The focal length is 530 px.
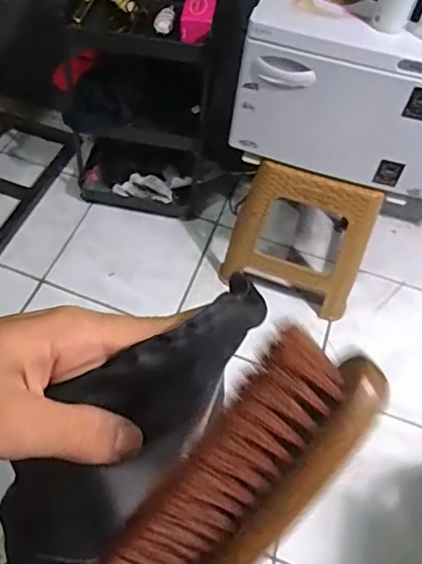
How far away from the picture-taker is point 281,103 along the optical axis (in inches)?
42.16

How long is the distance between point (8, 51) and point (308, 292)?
122.6cm

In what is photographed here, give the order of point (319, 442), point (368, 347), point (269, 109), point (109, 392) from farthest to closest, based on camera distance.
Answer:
1. point (368, 347)
2. point (269, 109)
3. point (109, 392)
4. point (319, 442)

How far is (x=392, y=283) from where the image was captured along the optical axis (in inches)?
64.11

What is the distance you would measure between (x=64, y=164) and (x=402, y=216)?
1.137 metres

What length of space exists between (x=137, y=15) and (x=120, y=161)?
0.532 metres

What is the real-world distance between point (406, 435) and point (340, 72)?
901 mm

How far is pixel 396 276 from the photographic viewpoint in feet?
5.390

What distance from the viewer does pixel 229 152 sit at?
154.8 cm

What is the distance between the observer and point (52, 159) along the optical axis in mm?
1763

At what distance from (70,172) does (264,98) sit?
0.886 meters

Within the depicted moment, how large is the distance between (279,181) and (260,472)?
3.587 feet

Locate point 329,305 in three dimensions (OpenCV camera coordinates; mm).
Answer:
(316, 51, 1491)

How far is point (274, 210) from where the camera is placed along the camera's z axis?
183.1cm

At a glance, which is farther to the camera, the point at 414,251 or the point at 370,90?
the point at 414,251

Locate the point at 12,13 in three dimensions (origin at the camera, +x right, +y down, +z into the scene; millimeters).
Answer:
(-577, -783, 1402)

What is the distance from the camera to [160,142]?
4.733 feet

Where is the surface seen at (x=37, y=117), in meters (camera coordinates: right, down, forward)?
(-0.642, -0.613, 1.846)

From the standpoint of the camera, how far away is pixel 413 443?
139.6 cm

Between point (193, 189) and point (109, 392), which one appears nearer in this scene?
point (109, 392)

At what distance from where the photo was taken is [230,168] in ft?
5.254

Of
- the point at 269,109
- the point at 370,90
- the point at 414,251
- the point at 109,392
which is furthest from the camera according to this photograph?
the point at 414,251

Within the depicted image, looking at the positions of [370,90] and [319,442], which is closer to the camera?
[319,442]
